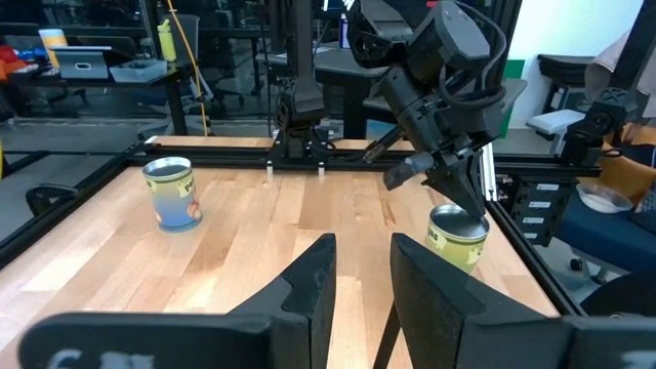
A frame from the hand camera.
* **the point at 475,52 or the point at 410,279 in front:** point at 410,279
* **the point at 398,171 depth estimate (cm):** 36.0
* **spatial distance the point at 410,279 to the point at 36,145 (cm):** 387.6
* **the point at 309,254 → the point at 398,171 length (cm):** 28.5
